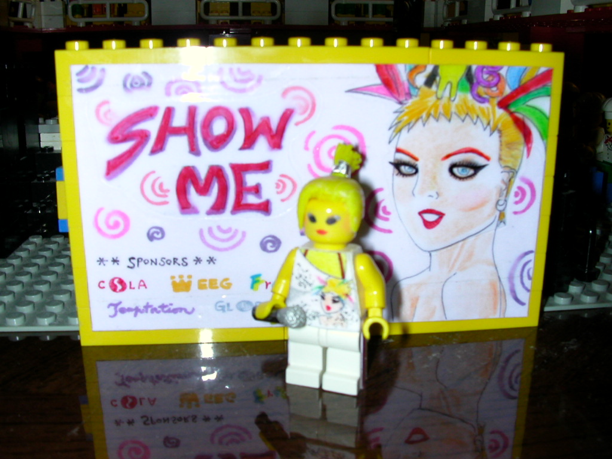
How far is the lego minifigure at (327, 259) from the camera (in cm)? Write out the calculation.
Opposite edges: (362, 188), (286, 383)
Actual size ≈ 4.2 cm
Apparent size = √((362 - 286)² + (383 - 188)²) = 209 px
Focal length ≈ 650 px
Distance from the camera = focal length × actual size / apparent size = 650 × 4.2 / 209 = 13.1 cm
